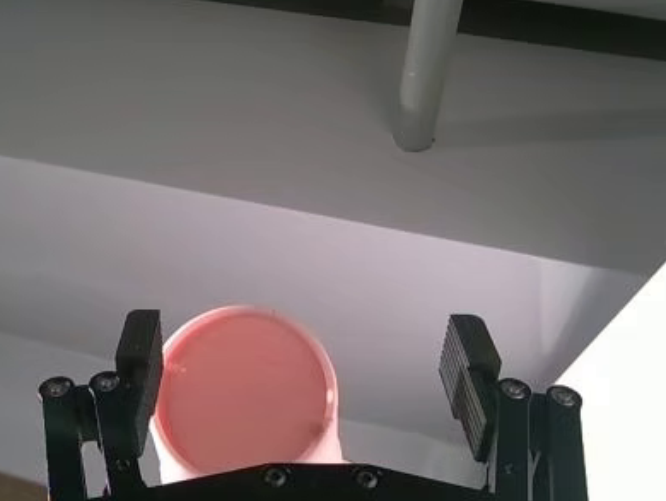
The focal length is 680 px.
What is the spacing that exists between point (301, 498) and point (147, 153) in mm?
720

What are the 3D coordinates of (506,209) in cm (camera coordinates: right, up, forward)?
(18.6, 4.5, 75.7)

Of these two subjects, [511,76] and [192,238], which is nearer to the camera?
[192,238]

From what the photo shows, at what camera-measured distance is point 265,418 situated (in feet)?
0.593

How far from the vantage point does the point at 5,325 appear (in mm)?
1163

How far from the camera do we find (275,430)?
7.08 inches

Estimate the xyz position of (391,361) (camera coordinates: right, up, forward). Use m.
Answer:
(0.080, -0.157, 0.966)

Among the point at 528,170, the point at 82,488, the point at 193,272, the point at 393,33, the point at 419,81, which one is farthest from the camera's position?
the point at 393,33

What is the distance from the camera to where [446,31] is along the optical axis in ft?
2.288

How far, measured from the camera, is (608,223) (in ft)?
2.471

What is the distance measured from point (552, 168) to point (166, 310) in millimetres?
562

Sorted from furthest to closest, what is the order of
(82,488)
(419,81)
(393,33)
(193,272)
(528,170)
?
(393,33) > (193,272) > (528,170) > (419,81) > (82,488)

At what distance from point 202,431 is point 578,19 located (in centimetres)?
91.4

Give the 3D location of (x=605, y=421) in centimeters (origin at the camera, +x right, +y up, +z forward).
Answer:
(24.7, -15.6, 64.3)

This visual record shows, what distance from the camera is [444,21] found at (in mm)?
687

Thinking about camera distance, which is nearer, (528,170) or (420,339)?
(528,170)

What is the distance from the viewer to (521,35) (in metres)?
0.945

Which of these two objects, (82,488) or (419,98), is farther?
(419,98)

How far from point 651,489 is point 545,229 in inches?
11.70

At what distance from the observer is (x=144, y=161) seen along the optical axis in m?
0.774

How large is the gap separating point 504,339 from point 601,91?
33.7 centimetres

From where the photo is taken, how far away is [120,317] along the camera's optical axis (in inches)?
40.62

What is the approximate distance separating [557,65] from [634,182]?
211 millimetres
